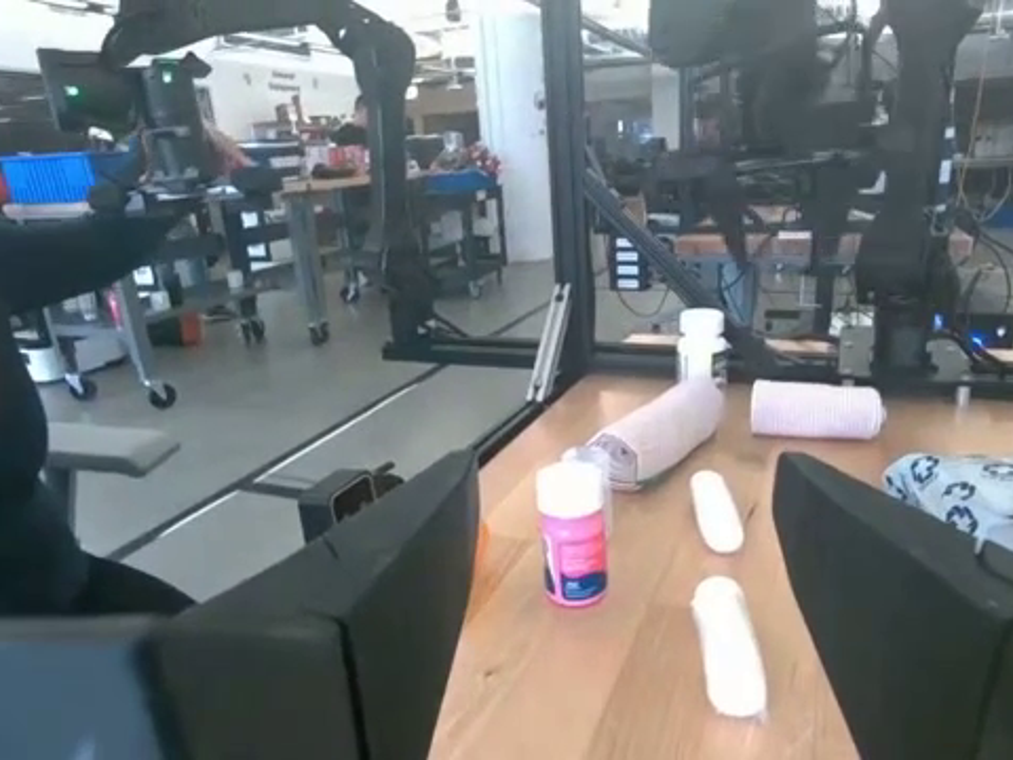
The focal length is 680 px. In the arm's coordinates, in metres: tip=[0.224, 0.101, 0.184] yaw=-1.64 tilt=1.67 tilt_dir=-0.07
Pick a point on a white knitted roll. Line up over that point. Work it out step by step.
White knitted roll: at (663, 431)
Where the gripper would land: below the image
Offset right in the image ≈ 0.057 m
Offset up in the image ≈ 0.404 m
Image right, in the arm's axes = (cos(yaw), sin(yaw)) = (cos(-1.64), sin(-1.64)) = (-0.069, -0.998)
Image up, in the arm's axes = (-sin(yaw), cos(yaw)) = (0.998, -0.069)
Move = offset right × image right + offset up × image up = 0.057 × (-0.069, -0.998) + 0.404 × (0.998, -0.069) = (0.399, -0.085) m
Goal = tip + move = (0.224, 0.101) + (0.399, -0.085) = (0.623, 0.016) m
Length of the move = √(0.399² + (-0.085)²) = 0.408 m
Lined up to begin with (within 0.02 m)? 0.408 ≥ 0.02, so no
